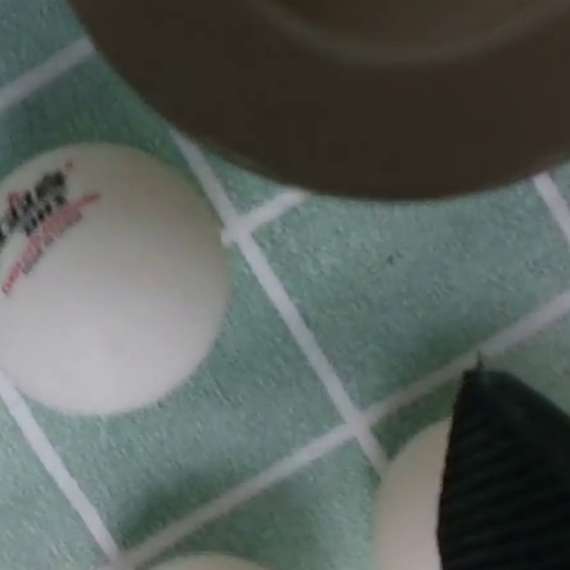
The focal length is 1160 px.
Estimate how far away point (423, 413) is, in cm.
20.1
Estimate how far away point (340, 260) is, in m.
0.198
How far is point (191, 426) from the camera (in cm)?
20.0
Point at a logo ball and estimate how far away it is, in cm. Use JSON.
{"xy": [97, 277], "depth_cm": 15.9}
